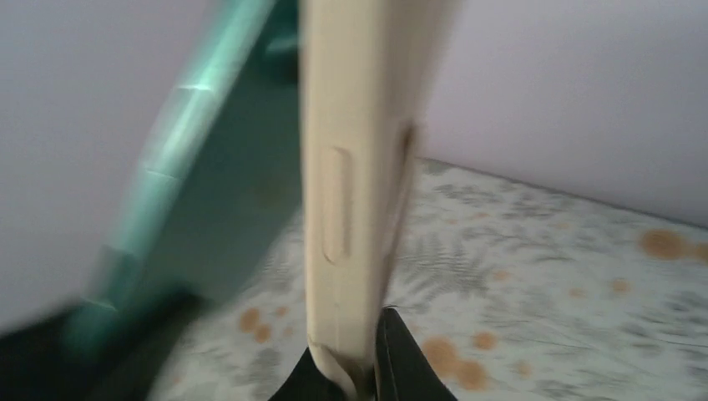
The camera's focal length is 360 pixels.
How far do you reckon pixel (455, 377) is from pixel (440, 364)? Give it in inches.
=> Approximately 0.8 inches.
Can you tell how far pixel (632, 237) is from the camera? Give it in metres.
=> The depth is 0.387 metres.
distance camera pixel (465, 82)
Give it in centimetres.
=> Maybe 43.8 centimetres.
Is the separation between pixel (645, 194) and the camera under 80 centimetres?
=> yes
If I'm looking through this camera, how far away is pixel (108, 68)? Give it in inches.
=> Approximately 21.6 inches.
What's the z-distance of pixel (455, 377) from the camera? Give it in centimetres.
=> Pixel (455, 377) sits about 37.0 centimetres away.
